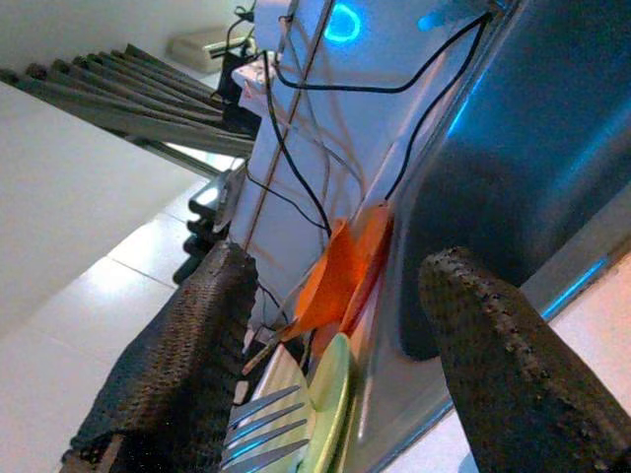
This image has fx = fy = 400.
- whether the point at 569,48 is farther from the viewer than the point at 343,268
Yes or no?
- No
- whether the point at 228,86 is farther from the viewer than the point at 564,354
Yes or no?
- Yes
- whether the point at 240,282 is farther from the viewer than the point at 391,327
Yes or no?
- No
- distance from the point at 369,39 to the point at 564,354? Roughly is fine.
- Approx. 21 inches
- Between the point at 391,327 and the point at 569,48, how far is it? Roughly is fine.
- Approx. 13 inches
